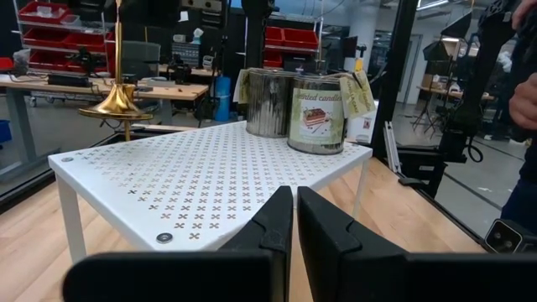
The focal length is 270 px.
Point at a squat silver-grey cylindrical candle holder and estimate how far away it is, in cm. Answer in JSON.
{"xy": [317, 117], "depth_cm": 32.4}
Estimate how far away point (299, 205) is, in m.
0.095
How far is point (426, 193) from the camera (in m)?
0.624
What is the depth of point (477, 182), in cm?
261.4
